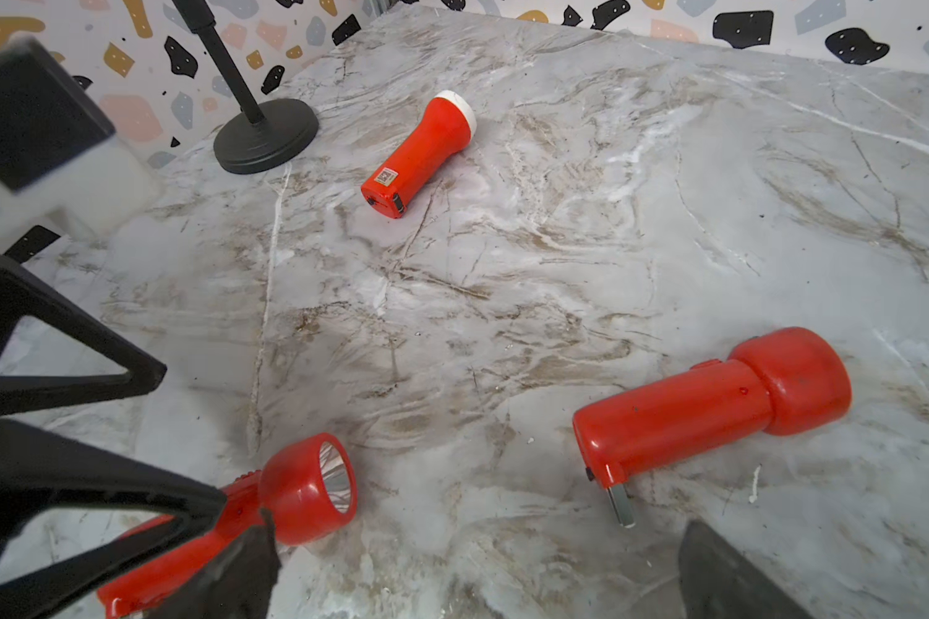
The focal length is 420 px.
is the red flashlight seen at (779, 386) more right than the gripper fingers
yes

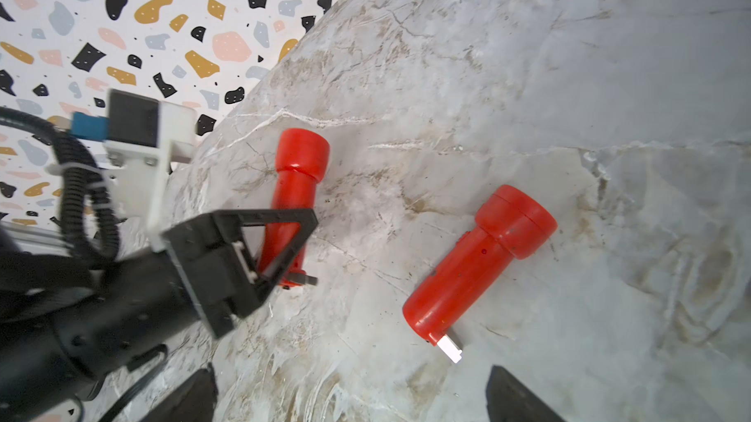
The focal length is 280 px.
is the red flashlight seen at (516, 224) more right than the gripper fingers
yes

